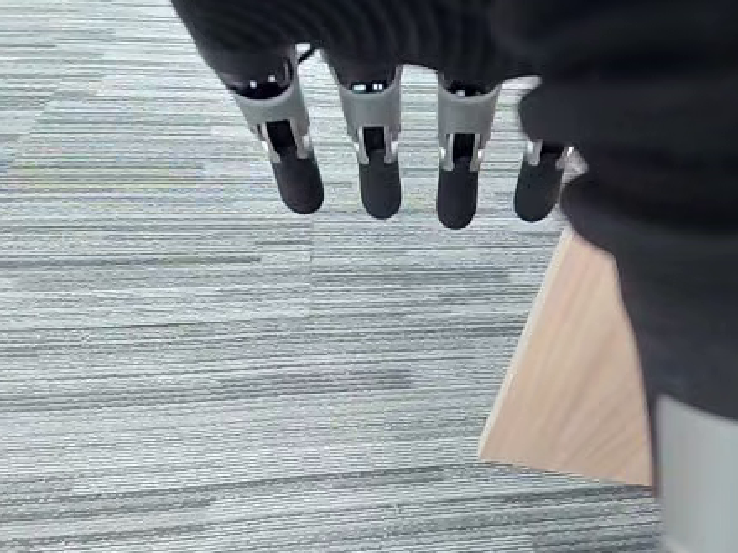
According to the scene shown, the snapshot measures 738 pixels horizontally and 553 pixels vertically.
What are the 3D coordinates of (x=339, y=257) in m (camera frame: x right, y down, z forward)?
(-0.039, -0.025, 0.720)

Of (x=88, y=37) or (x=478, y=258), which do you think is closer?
(x=478, y=258)

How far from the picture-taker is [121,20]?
1146 millimetres

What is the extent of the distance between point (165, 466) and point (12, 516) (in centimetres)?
12.8

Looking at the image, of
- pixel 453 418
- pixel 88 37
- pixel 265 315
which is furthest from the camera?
pixel 88 37

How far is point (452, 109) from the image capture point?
149 millimetres

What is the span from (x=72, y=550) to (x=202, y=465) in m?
0.121

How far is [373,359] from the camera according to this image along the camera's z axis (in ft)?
1.967

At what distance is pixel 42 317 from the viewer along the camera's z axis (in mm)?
625

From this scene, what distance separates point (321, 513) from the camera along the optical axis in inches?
18.54

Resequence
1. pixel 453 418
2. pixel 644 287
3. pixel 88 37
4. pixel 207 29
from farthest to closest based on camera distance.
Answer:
pixel 88 37 > pixel 453 418 > pixel 207 29 > pixel 644 287

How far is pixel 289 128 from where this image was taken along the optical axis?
141 mm

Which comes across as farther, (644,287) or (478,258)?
(478,258)

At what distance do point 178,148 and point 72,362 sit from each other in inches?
16.22

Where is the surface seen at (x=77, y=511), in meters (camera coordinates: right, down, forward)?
(-0.260, 0.212, 0.469)

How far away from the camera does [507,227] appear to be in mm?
777

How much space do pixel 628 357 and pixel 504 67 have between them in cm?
29.7

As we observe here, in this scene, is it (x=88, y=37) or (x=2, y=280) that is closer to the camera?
(x=2, y=280)

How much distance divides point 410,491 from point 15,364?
17.31 inches

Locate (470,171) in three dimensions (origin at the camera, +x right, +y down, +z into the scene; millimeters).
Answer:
(33, -33, 171)

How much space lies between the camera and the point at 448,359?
0.603 metres

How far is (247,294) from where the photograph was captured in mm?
667

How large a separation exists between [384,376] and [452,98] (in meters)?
0.468
